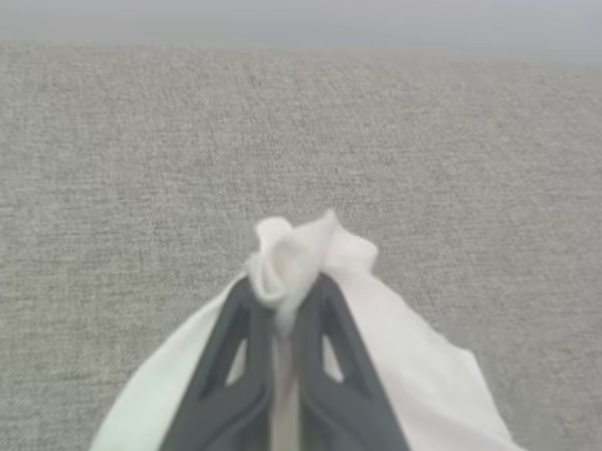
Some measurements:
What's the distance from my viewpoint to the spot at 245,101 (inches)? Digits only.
9.7

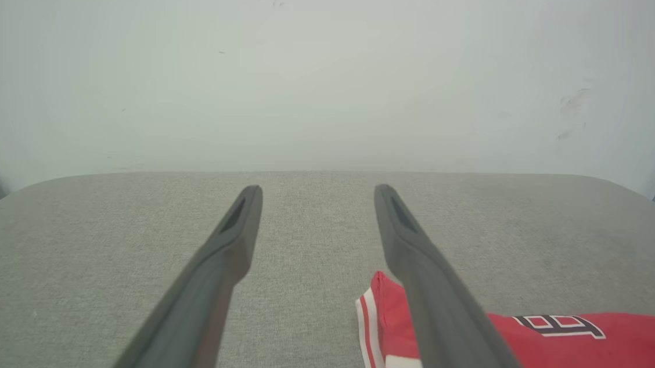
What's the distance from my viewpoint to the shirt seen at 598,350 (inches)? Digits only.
8.8

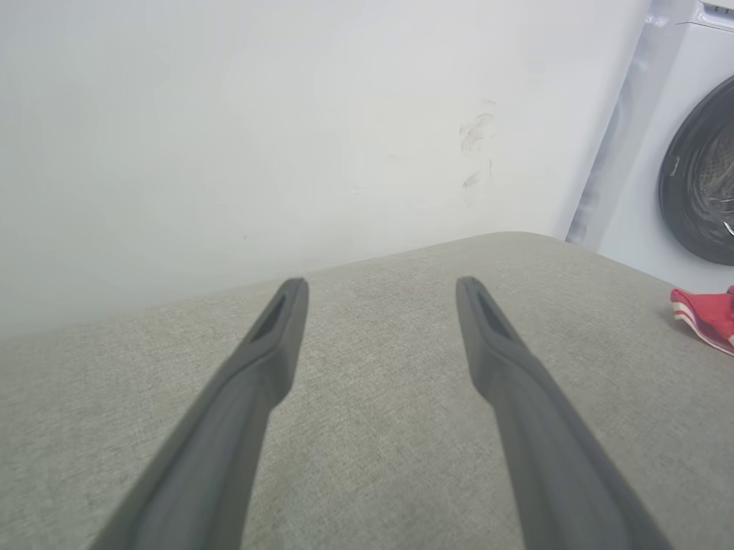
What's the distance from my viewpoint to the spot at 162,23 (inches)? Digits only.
14.1

